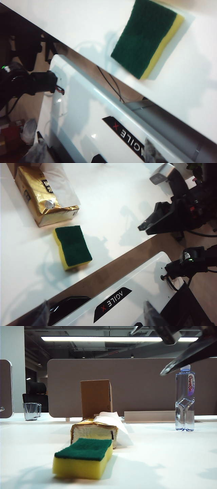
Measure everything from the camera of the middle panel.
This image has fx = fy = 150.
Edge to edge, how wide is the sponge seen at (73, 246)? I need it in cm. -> 7.0 cm
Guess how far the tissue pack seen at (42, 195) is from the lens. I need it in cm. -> 35.8 cm
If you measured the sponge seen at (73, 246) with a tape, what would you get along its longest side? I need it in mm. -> 104 mm
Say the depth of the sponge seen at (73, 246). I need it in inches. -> 15.3 in
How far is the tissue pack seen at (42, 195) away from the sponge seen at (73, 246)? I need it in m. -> 0.139 m
